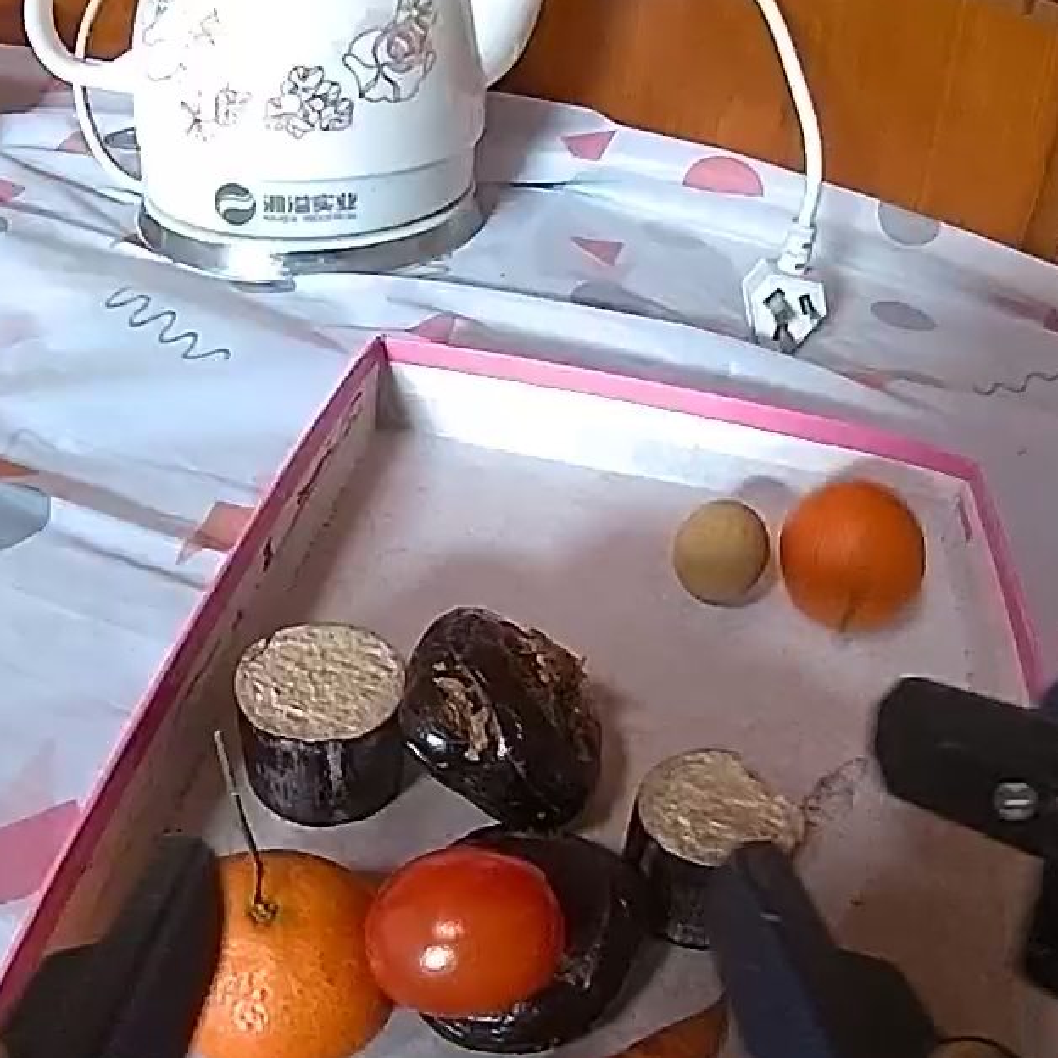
What distance is the red tomato-like fruit at <458, 933> from the camera at? Roughly is fine. Use a full sentence.
The camera's distance to the red tomato-like fruit at <458, 933> comes out to 15 centimetres.
For this image, determine the depth of the pale round fruit at <723, 550>. Roughly is fine. Use a full sentence.
The photo places the pale round fruit at <723, 550> at a depth of 26 centimetres.
What does the red tomato-like fruit at <458, 933> measure across? Roughly is fine. Use a full sentence.
To fit around the red tomato-like fruit at <458, 933>, the fingers should spread 3 centimetres.
In this picture, how far from the camera is the white ceramic kettle? Roughly is fine. Use a full sentence.
The photo places the white ceramic kettle at a depth of 35 centimetres.
